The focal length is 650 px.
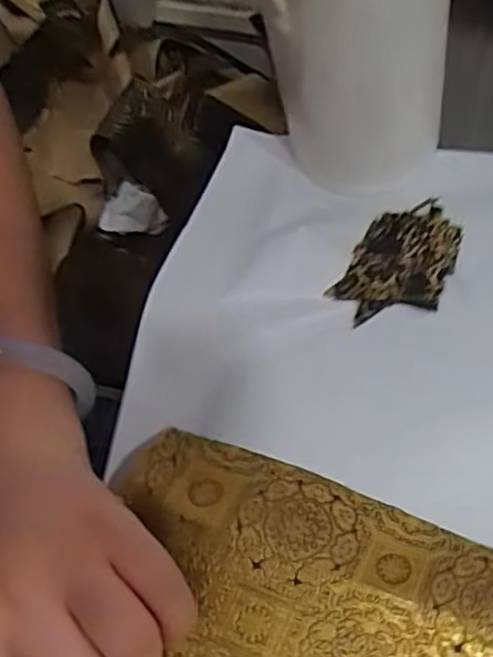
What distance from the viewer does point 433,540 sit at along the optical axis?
0.924 ft

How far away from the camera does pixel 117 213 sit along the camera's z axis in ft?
2.724

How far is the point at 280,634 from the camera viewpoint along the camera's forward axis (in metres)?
0.264

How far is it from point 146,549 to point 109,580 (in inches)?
0.78

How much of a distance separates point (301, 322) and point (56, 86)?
78.2cm

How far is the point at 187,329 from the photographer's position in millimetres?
354

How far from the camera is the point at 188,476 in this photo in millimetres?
314

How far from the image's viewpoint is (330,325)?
346mm

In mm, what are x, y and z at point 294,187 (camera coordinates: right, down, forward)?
(31, -73, 383)

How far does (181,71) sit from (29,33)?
20.4 cm

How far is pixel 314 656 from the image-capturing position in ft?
0.843

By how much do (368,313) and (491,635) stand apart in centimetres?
17.3

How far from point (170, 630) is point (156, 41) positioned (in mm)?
800

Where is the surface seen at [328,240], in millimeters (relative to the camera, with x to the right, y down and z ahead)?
(46, -43, 356)

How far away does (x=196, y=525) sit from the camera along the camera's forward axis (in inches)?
11.64

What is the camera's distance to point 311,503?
0.976 ft

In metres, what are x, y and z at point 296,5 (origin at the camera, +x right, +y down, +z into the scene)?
(0.024, -0.123, 0.289)
